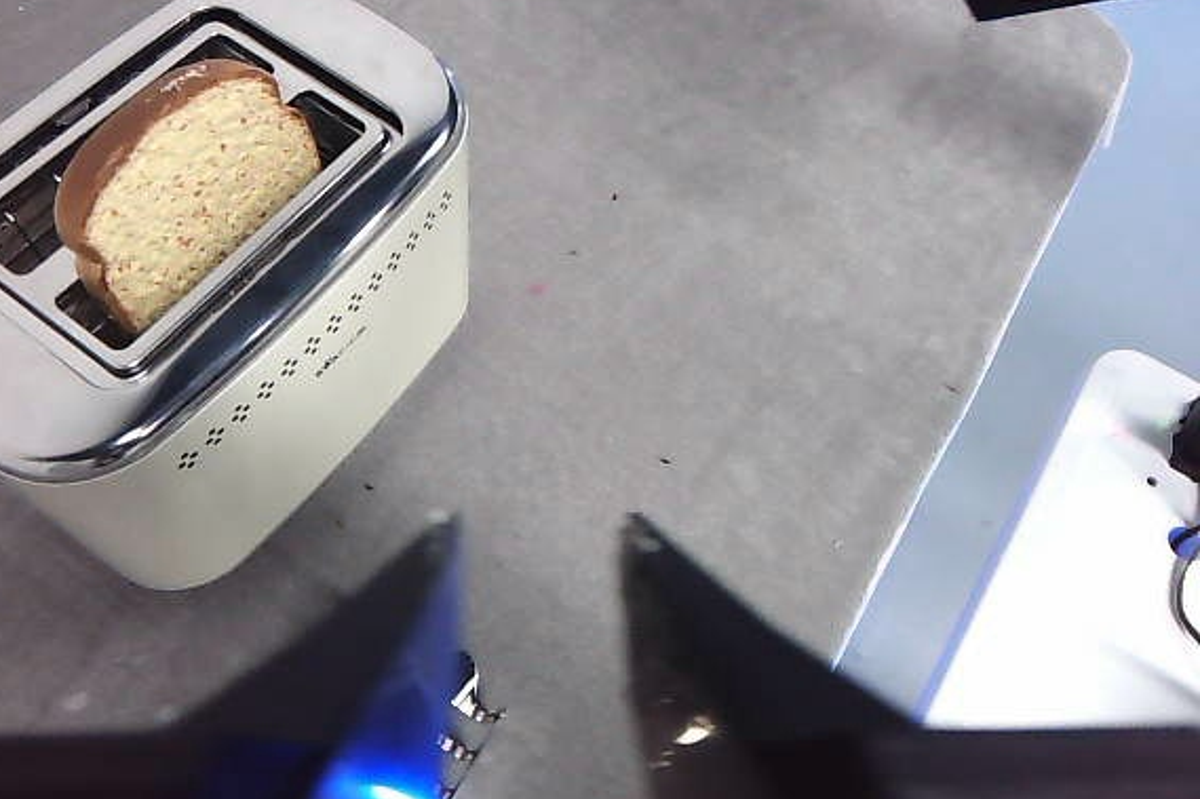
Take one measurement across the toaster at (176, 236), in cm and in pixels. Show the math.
True size ≈ 21.5 cm
Edges: (38, 98), (369, 429)
Size in the image = √((369 - 38)² + (429 - 98)²) = 468 px
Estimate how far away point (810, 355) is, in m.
0.580
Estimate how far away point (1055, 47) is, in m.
0.714
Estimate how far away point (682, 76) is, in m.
0.684
